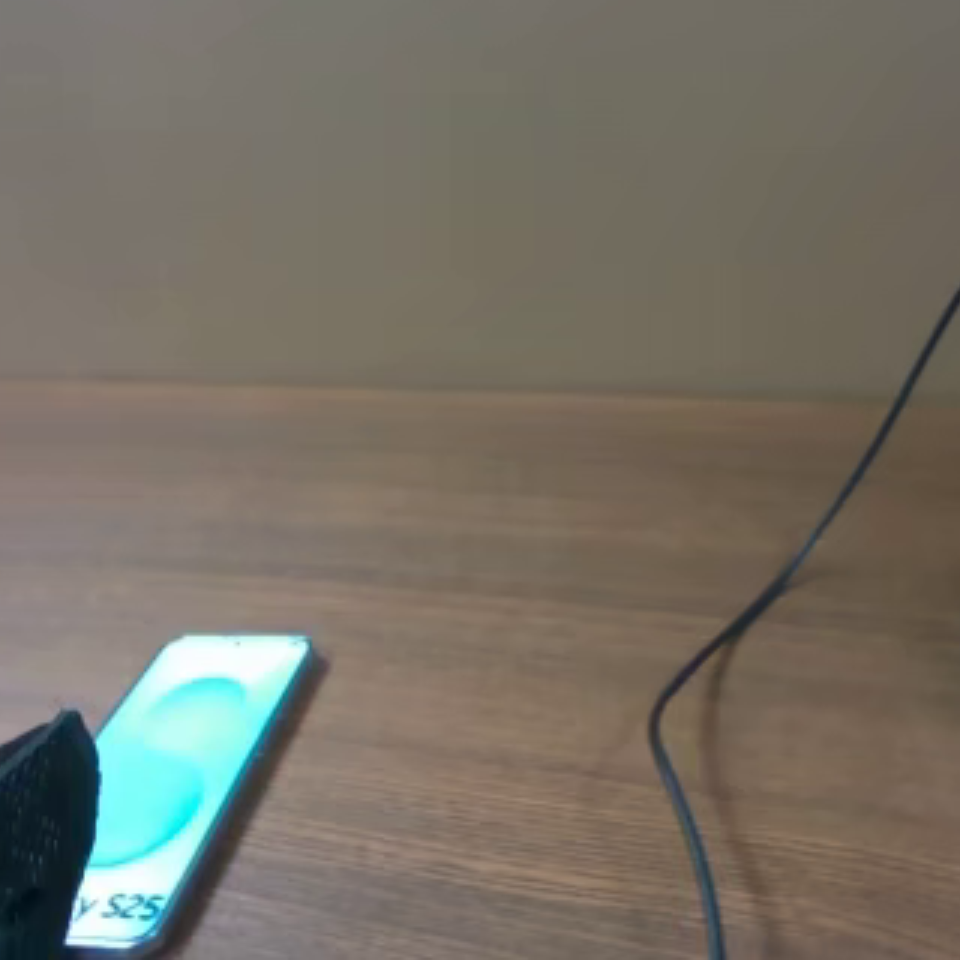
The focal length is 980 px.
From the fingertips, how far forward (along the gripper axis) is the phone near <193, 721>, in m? The phone near <193, 721>: 0.222 meters.
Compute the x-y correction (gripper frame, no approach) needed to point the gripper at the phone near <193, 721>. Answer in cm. The gripper should go 14.7 centimeters to the left and 19.4 centimeters down.
